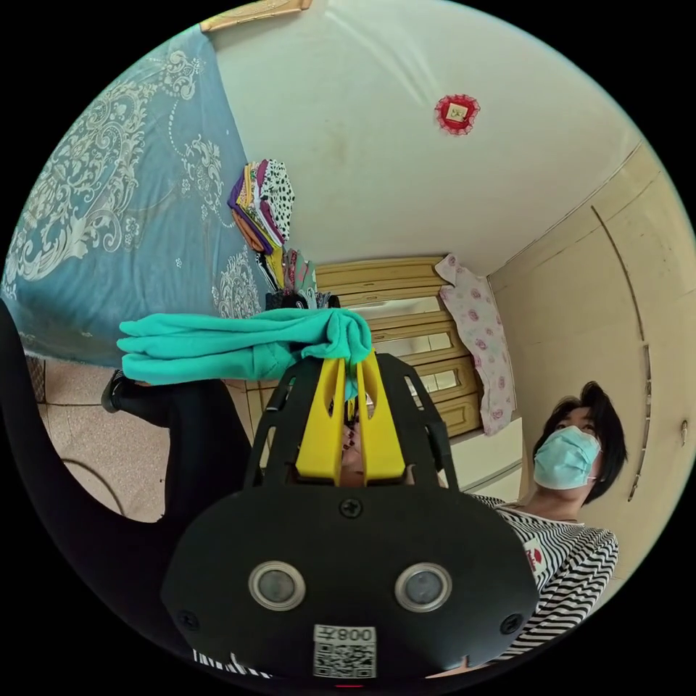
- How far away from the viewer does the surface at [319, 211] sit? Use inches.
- Its depth is about 52.2 inches.
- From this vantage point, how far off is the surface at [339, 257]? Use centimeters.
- It's 200.2 centimeters away.
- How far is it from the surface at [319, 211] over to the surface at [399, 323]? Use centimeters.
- Best guess: 127.8 centimeters.
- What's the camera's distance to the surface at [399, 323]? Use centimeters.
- Roughly 202.5 centimeters from the viewpoint.
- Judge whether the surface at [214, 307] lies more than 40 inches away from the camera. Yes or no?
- No
